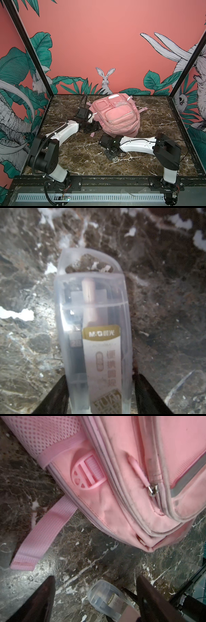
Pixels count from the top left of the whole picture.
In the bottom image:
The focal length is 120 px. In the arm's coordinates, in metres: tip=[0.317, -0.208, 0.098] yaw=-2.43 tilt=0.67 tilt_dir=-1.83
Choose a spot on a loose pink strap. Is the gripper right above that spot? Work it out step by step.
Loose pink strap: pixel (41, 537)
Spot straight below the gripper: (60, 547)
Gap right in the image: about -0.027 m
Gap up in the image: about 0.025 m
Image right, in the arm's axes = (cos(yaw), sin(yaw)) = (cos(-2.43), sin(-2.43)) = (-0.757, -0.653)
Image up, in the arm's axes = (-sin(yaw), cos(yaw)) = (0.653, -0.757)
Move = gap right * image right + gap up * image up = -0.027 * (-0.757, -0.653) + 0.025 * (0.653, -0.757) = (0.037, -0.001) m
New position = tip + move = (0.317, -0.208) + (0.037, -0.001) = (0.354, -0.209) m
Length of the move = sqrt(0.037^2 + (-0.001)^2) = 0.037 m
Lined up (within 0.02 m)? 0.037 >= 0.02, so no
